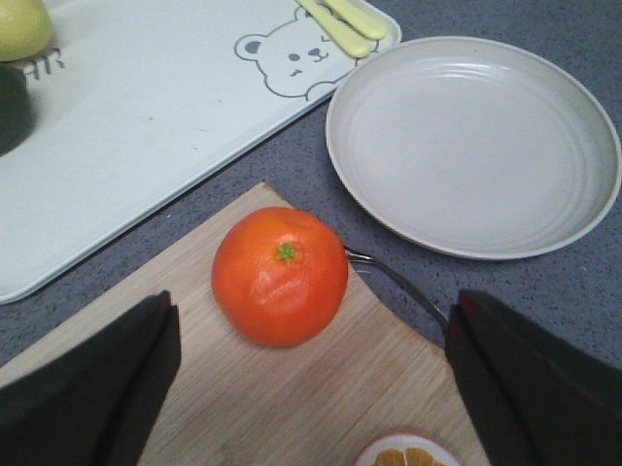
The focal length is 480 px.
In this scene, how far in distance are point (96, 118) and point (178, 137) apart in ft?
0.222

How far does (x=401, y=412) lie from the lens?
0.243 m

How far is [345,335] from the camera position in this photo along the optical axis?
26.5 centimetres

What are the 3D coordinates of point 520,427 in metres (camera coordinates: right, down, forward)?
(0.037, 0.039, 0.086)

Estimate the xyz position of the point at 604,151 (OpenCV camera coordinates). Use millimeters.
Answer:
(197, -40, 323)

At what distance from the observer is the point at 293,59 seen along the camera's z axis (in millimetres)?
402

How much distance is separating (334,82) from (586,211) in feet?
0.673

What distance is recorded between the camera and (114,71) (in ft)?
1.297

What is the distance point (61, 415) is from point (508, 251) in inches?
10.61

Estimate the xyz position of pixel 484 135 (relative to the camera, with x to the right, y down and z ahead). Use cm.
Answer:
(12.7, -5.6, 35.3)

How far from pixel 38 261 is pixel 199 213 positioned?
0.334 feet

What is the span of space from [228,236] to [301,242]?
0.041 metres

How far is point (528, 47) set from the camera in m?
0.410

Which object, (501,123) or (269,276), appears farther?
(501,123)

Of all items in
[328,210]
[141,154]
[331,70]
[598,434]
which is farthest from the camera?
[331,70]

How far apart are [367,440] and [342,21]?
34.0 centimetres

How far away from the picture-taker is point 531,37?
0.417m

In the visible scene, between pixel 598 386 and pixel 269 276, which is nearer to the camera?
pixel 598 386

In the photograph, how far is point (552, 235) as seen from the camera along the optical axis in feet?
0.994

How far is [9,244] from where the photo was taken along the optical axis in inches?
12.09

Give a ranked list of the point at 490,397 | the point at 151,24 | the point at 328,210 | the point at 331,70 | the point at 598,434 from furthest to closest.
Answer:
the point at 151,24 → the point at 331,70 → the point at 328,210 → the point at 490,397 → the point at 598,434

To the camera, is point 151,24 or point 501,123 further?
point 151,24

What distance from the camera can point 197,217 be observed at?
0.321 meters
